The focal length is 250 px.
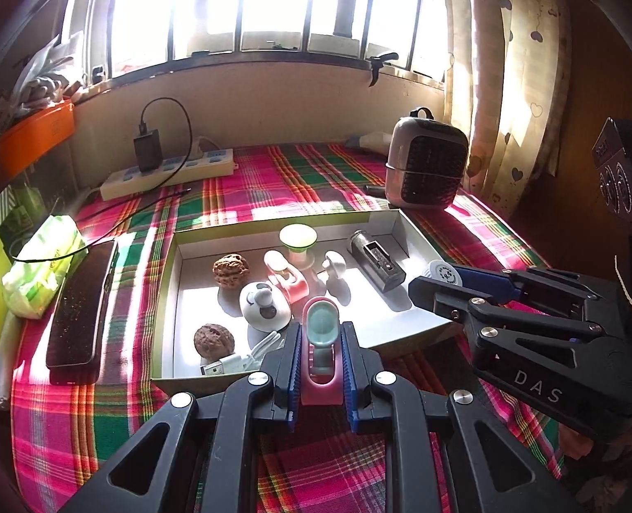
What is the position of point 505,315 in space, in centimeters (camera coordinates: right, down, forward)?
(8.0, 2.4, 8.2)

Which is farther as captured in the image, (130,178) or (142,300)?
(130,178)

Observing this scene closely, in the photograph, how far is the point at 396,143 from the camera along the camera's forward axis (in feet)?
0.97

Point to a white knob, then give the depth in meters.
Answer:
(335, 265), 0.219 meters

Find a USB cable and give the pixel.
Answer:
(238,360)

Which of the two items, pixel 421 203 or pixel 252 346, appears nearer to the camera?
pixel 252 346

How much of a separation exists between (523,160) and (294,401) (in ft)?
3.29

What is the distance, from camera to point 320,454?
0.403ft

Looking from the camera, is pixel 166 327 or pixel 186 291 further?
pixel 186 291

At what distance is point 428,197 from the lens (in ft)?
1.08

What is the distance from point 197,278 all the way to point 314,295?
0.11 m

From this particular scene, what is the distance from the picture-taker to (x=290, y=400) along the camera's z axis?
7.1 centimetres

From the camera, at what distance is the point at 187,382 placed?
4.74 inches

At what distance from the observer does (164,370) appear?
0.13 meters

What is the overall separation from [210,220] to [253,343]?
0.18 meters

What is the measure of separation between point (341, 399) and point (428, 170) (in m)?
0.31

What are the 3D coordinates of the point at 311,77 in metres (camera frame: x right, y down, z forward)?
(-0.012, -0.386, 0.447)

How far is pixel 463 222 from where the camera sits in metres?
0.35

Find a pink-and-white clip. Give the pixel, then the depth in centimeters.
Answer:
(285,278), 20.7 centimeters

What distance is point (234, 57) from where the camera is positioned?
0.37 m

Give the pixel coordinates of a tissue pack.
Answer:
(41, 265)

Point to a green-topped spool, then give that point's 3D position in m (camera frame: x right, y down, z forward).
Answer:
(298,243), at (-0.016, -0.012, 0.222)

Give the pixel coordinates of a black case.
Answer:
(80, 307)
